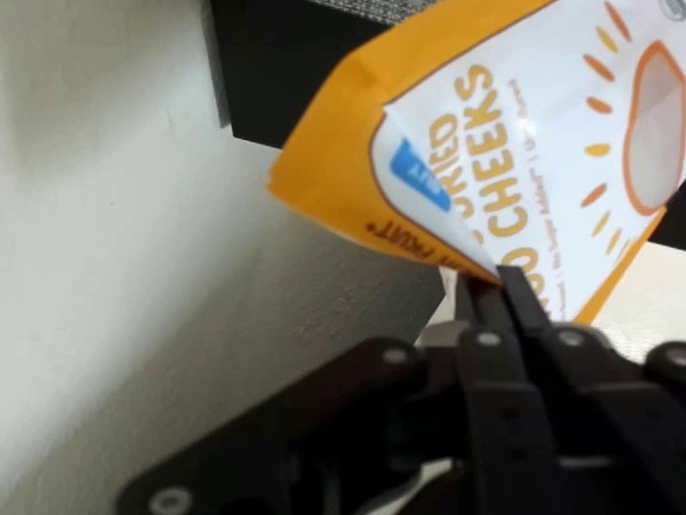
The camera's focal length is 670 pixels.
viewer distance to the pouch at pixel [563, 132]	0.154 meters
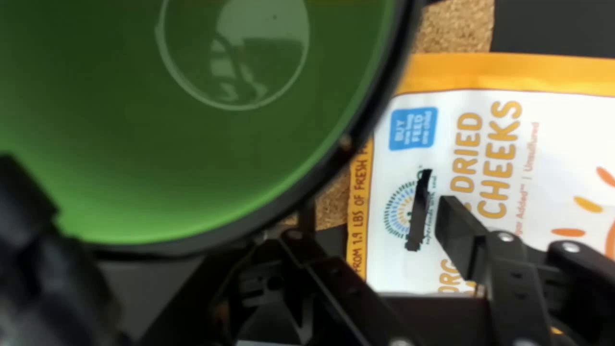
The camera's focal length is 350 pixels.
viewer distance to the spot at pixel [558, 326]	0.113 meters
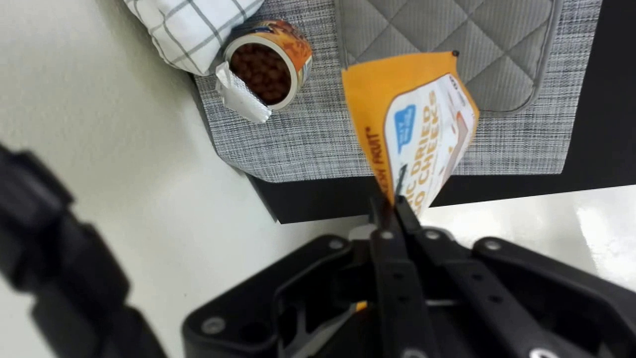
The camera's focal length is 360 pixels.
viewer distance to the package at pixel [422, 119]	0.164 meters
